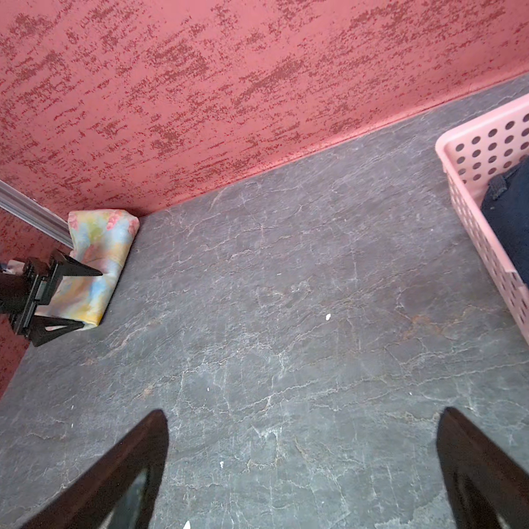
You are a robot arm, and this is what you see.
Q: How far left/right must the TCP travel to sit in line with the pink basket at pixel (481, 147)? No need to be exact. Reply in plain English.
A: 178 millimetres right or so.
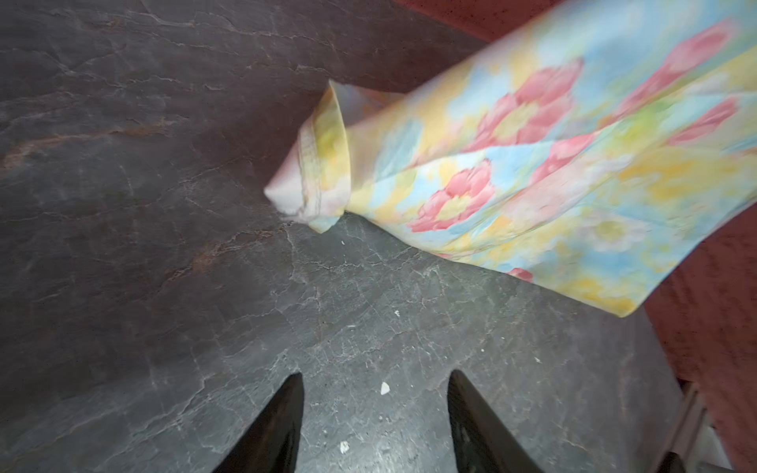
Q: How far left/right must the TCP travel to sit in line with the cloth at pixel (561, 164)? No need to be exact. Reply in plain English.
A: 122 millimetres right or so.
